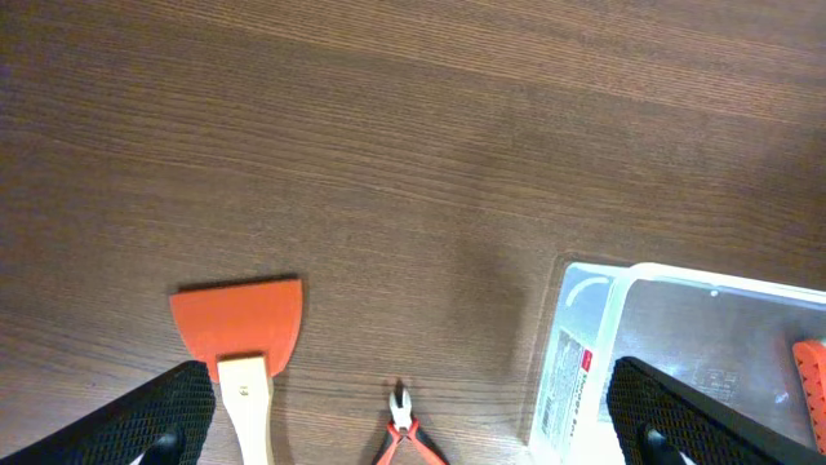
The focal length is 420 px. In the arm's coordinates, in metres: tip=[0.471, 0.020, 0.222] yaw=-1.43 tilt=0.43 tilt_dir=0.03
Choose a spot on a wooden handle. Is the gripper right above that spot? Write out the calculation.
Wooden handle: pixel (241, 372)
Spot straight below the gripper: (397, 267)
Error right in the image ≈ -0.114 m
Error up in the image ≈ -0.077 m
Image right, in the arm's axes = (cos(yaw), sin(yaw)) = (cos(-1.43), sin(-1.43)) = (0.140, -0.990)
Image up, in the arm's axes = (-sin(yaw), cos(yaw)) = (0.990, 0.140)
Move = error right × image right + error up × image up = -0.114 × (0.140, -0.990) + (-0.077) × (0.990, 0.140) = (-0.092, 0.102) m
New position = tip + move = (0.471, 0.020) + (-0.092, 0.102) = (0.379, 0.122) m
Length of the move = √((-0.092)² + 0.102²) = 0.137 m
Lined up (within 0.02 m)? 0.137 ≥ 0.02, so no
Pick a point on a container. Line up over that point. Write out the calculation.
Container: pixel (713, 324)
Spot straight below the gripper: (397, 267)
Error right in the image ≈ 0.262 m
Error up in the image ≈ -0.046 m
Image right, in the arm's axes = (cos(yaw), sin(yaw)) = (cos(-1.43), sin(-1.43)) = (0.140, -0.990)
Image up, in the arm's axes = (-sin(yaw), cos(yaw)) = (0.990, 0.140)
Move = error right × image right + error up × image up = 0.262 × (0.140, -0.990) + (-0.046) × (0.990, 0.140) = (-0.009, -0.266) m
New position = tip + move = (0.471, 0.020) + (-0.009, -0.266) = (0.462, -0.246) m
Length of the move = √((-0.009)² + (-0.266)²) = 0.266 m
Already lined up (within 0.02 m)? 0.266 ≥ 0.02, so no
